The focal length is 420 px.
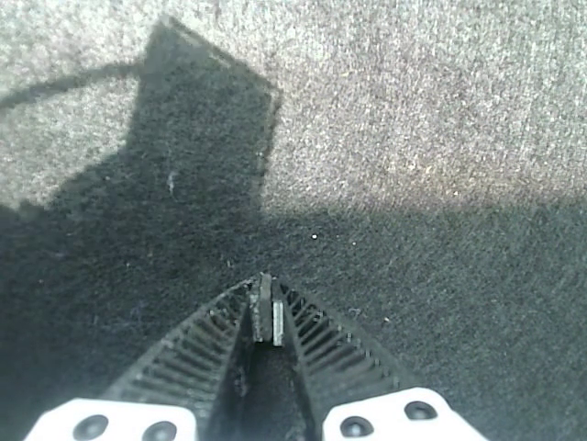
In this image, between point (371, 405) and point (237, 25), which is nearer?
point (371, 405)

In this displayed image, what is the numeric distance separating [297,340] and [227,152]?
0.056 m

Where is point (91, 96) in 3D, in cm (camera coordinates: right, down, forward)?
(-5.4, -3.2, 11.4)

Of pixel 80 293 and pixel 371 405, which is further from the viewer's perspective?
pixel 80 293

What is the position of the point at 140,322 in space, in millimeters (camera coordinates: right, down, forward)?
(-42, 31, 120)

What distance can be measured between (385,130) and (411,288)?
0.050 meters

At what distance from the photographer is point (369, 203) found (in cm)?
12.7

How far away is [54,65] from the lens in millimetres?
112

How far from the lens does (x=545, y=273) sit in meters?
0.139

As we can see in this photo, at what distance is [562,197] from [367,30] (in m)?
0.084

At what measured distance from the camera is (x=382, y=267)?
0.128m

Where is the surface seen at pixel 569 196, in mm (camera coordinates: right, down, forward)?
(92, -6, 138)

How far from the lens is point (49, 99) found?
0.369ft

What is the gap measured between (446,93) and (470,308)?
6.8 centimetres

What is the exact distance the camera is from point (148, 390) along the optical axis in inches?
3.27

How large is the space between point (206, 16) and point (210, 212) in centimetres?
5.7

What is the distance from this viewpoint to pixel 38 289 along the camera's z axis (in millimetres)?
114

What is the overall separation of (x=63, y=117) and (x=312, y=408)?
0.097 metres

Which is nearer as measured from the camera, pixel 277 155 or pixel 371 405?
pixel 371 405

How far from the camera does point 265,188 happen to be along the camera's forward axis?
12.3 cm

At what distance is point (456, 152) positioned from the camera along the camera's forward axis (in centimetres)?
13.4
